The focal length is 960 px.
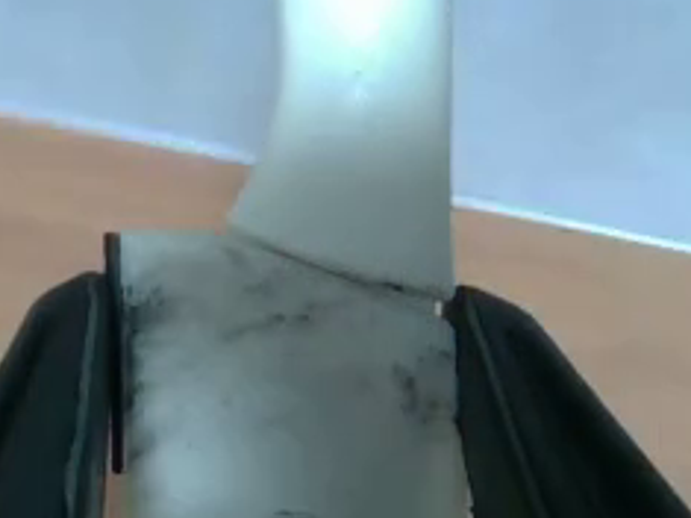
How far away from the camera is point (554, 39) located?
0.527 m

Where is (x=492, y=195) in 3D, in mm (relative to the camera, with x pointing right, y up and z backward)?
(87, 37, -608)

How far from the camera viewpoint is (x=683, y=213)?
0.581m

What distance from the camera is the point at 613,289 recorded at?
58.9 centimetres

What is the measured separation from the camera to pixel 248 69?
23.59 inches

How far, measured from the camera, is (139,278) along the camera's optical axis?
0.119 meters

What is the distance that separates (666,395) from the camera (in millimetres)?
571

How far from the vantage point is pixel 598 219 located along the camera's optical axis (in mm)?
599

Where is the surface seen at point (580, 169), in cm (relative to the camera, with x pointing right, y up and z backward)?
(13.1, 5.0, -57.8)

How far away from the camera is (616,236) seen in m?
0.620

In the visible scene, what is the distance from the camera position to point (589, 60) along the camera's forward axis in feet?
1.742
